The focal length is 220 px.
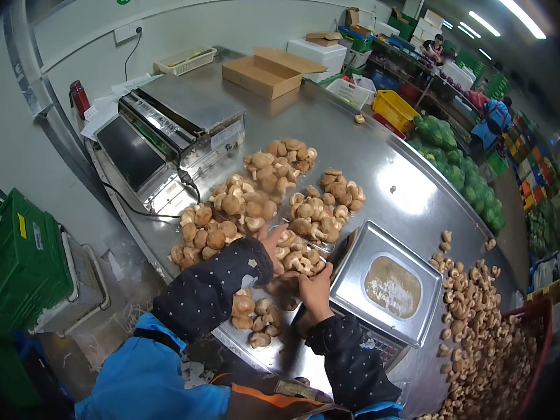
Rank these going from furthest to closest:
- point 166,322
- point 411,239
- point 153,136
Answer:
point 411,239 > point 153,136 > point 166,322

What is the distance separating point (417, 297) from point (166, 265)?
0.71 meters

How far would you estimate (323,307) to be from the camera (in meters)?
0.36

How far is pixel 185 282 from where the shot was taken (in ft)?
0.98

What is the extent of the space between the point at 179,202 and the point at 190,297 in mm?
442

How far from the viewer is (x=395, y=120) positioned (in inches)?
93.94

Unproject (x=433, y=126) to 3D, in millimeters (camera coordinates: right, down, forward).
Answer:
(1691, -895, 1767)

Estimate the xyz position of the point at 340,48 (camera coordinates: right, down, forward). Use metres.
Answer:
(0.734, -1.887, 1.930)

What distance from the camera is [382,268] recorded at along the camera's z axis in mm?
507

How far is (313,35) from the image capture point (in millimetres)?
1746

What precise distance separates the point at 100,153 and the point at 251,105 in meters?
0.79

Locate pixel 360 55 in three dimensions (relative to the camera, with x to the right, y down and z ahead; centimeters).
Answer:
(123.8, -228.3, 242.3)

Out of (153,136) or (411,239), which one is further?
(411,239)

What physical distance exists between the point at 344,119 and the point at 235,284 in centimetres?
98.2

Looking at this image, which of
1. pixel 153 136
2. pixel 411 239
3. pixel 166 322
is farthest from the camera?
pixel 411 239

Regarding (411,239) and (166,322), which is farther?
(411,239)

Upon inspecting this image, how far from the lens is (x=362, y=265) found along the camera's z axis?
0.50 m

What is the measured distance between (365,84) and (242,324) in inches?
126.75

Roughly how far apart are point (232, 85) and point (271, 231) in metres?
0.93

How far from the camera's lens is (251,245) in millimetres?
372

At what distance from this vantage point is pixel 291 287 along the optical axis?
0.50 metres

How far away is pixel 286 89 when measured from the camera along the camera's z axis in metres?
0.96
